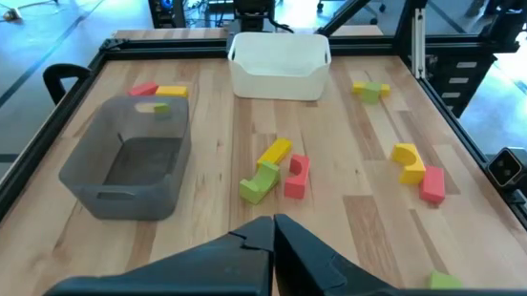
Q1. Which is positioned closer to the gripper's fingertips, the yellow block near <406, 156> or the green block near <255, 187>?
A1. The green block.

Q2. would moving the gripper left put more distance between it and the red block near <432, 185>?
A2. Yes.

